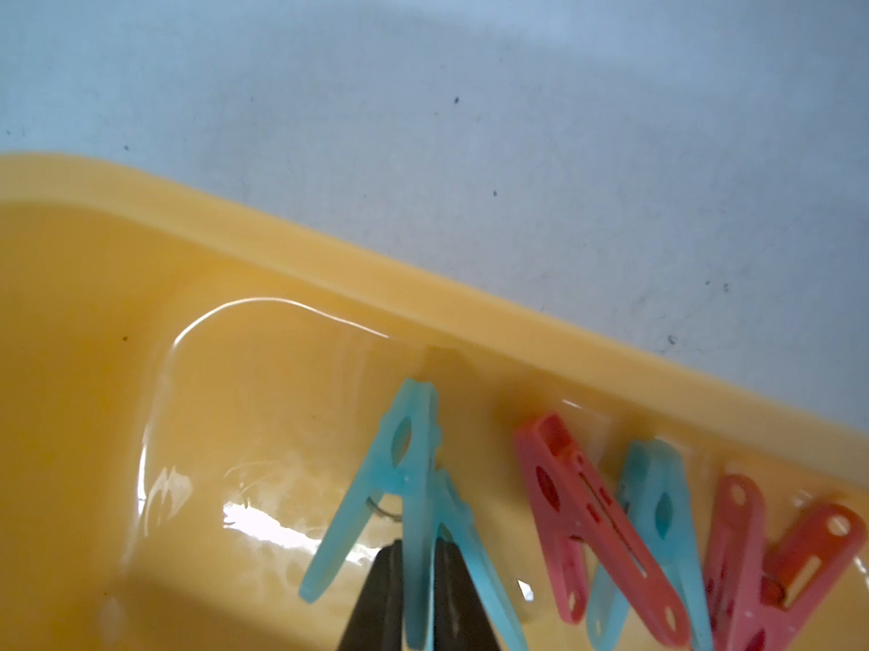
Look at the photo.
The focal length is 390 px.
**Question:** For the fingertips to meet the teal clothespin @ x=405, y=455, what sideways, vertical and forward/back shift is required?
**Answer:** left by 0.005 m; up by 0.017 m; forward by 0.019 m

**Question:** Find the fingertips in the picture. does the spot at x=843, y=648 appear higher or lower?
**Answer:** lower

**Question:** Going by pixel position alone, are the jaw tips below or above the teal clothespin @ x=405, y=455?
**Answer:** below

